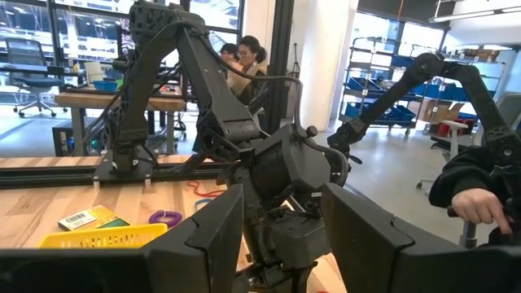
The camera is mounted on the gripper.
In the wrist camera image, pointing straight at the yellow basket at (129, 236) requires the gripper to move down.
Horizontally, the yellow basket at (129, 236) is offset from the gripper to the left.
For the fingertips to be even with the yellow basket at (129, 236), the arm must advance 21 centimetres.
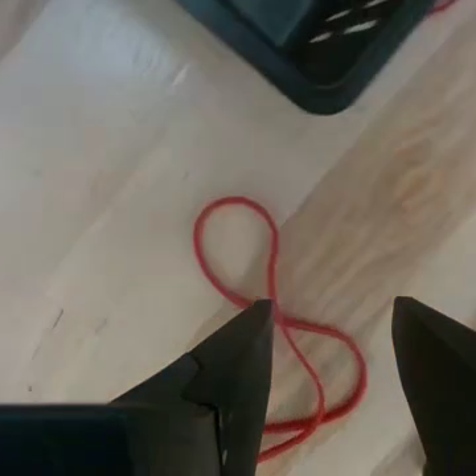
In the wrist camera image, pointing straight at the black basket at (327, 66) requires the gripper to move up.
